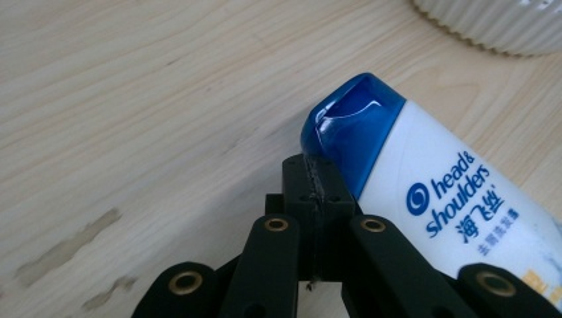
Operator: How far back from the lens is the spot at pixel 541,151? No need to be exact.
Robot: Roughly 14 centimetres from the viewpoint.
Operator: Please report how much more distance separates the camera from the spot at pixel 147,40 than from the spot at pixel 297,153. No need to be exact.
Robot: The spot at pixel 147,40 sits 2 centimetres further back.
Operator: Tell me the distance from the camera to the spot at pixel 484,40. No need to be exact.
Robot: Roughly 16 centimetres from the viewpoint.
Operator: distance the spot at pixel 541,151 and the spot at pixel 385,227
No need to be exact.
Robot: About 13 centimetres apart.
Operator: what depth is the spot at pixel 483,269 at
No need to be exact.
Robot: It's about 6 centimetres away.
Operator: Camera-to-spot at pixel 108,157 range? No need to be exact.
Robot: Looks like 12 centimetres.
